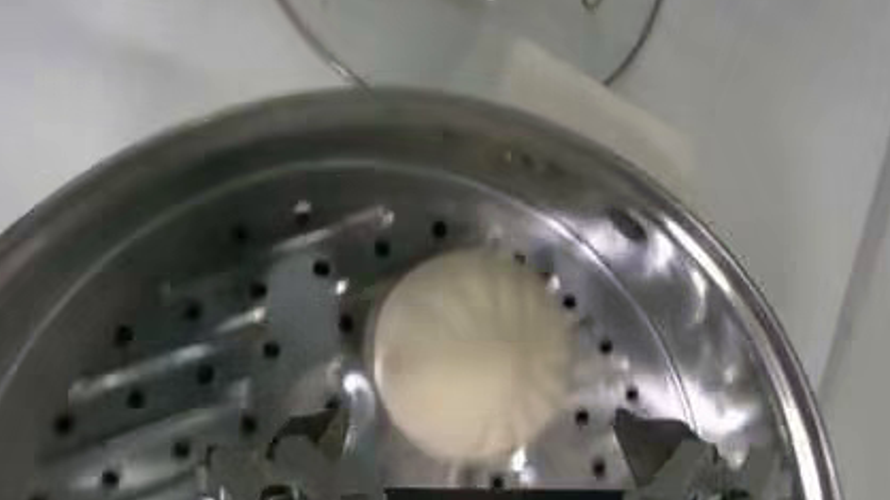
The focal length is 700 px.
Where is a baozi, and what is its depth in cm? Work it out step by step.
Location: (469, 358)
Endpoints: (398, 280), (545, 428)
Span in pixels = sqrt((545 - 398)**2 + (428 - 280)**2) = 209 px
Physical span ~ 7.4 cm
Distance from the camera = focal length * physical span / span in pixels = 700 * 7.4 / 209 = 24.8 cm
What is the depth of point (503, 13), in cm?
44.9
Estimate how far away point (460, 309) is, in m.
0.24
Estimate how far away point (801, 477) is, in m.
0.23
